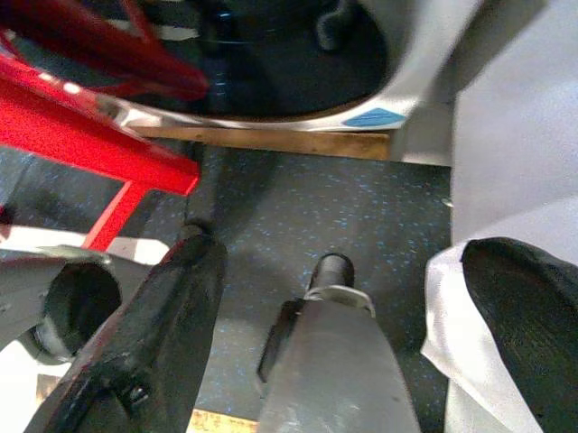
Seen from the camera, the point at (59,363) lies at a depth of 299 millimeters.
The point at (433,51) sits 364 millimeters from the camera.
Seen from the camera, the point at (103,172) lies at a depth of 491 millimeters.
